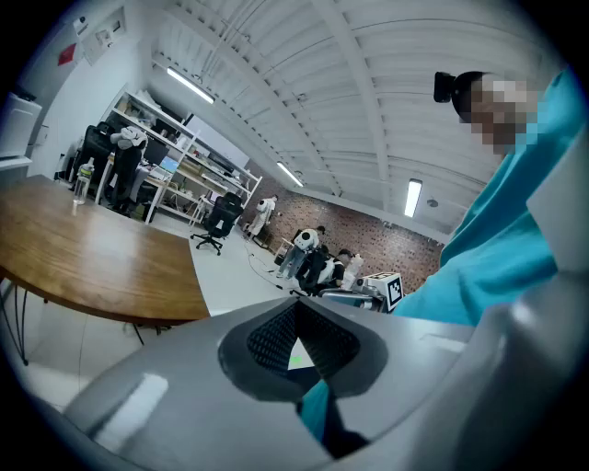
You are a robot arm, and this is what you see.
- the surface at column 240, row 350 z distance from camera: 51 mm
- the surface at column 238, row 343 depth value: 54 mm
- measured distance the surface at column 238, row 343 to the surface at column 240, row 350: 4 mm
